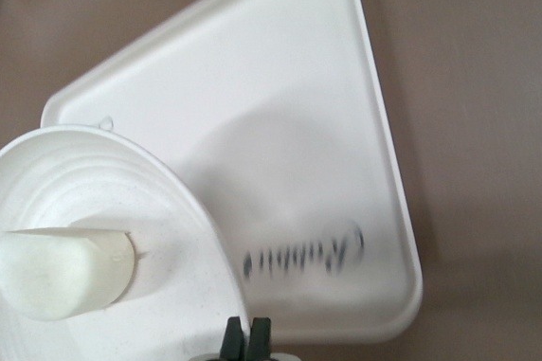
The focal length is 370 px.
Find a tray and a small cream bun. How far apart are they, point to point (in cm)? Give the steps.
Tray: at (280, 136), depth ≈ 23.0 cm
Small cream bun: at (62, 272), depth ≈ 16.4 cm
Offset across the image ≈ 12.4 cm
Depth offset = 23.0 - 16.4 = 6.6 cm
Straight-line distance = √(offset across the image² + depth offset²) = √(12.4² + 6.6²) = 14.0 cm
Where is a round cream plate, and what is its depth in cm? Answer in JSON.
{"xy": [157, 198], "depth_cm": 17.7}
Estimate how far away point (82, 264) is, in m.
0.164
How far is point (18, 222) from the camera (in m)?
0.204
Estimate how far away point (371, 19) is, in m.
0.201
